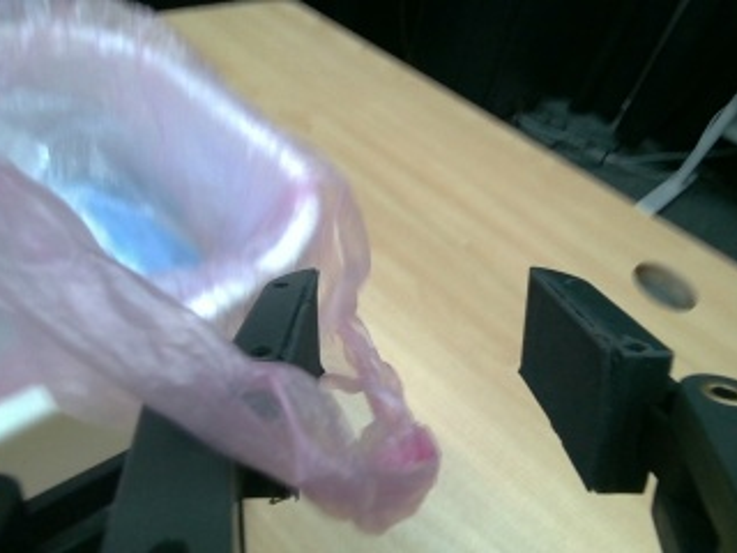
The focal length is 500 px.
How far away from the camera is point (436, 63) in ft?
5.262

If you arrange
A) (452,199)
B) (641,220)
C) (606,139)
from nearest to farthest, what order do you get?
1. (452,199)
2. (641,220)
3. (606,139)

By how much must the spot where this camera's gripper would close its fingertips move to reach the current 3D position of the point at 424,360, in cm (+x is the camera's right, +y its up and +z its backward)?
(2.1, -4.2, -17.6)

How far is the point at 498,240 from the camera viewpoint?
377 millimetres

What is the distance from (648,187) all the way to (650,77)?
0.430 metres

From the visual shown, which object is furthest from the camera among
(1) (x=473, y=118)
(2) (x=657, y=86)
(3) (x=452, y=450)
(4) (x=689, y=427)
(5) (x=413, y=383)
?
(2) (x=657, y=86)

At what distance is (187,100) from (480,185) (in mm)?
314

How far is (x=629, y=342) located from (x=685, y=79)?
7.060 ft

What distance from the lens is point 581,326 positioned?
0.077 meters

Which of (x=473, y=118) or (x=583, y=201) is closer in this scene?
(x=583, y=201)

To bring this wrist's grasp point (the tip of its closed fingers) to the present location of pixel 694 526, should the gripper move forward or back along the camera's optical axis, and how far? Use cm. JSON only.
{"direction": "back", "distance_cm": 5.1}

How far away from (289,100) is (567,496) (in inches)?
15.21

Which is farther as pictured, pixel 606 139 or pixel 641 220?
pixel 606 139

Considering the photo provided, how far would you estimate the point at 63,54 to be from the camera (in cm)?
14.7

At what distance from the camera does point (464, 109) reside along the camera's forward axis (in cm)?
51.5

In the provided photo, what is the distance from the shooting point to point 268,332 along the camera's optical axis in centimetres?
7.4

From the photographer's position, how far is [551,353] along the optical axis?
88mm

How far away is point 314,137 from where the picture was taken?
0.427 metres

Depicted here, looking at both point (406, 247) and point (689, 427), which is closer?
point (689, 427)

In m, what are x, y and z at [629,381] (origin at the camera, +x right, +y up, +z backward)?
(0.036, -0.015, -0.069)

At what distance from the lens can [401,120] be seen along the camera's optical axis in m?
0.473

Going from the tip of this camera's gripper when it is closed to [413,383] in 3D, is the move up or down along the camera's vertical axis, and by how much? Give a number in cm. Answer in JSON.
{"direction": "down", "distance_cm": 5.3}

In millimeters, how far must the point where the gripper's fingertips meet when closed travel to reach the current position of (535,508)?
181

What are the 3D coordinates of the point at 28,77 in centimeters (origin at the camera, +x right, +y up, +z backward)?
(-10.0, 5.9, -14.8)

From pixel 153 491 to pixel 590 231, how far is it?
415 millimetres

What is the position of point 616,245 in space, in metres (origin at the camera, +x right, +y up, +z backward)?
(0.201, 0.025, -0.401)

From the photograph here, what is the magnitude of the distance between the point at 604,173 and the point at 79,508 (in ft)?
6.524
